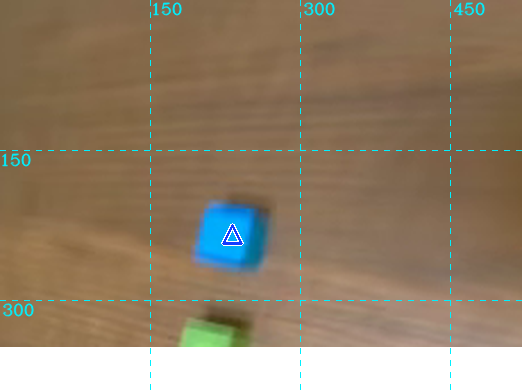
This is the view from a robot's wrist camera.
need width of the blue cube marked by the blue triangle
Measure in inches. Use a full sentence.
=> The span of the blue cube marked by the blue triangle from edge to edge is 1.4 inches.
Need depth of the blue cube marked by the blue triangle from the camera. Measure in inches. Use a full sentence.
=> The camera is separated from the blue cube marked by the blue triangle by 14.7 inches.
